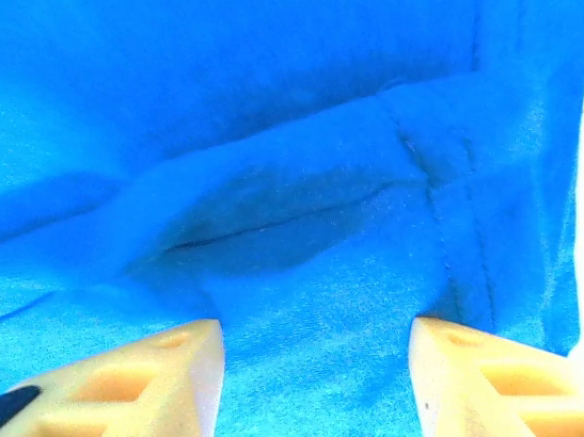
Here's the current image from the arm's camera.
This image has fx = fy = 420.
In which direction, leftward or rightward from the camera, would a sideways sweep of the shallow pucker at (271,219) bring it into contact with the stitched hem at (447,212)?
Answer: rightward
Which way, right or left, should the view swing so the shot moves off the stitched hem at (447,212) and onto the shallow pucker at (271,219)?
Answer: left
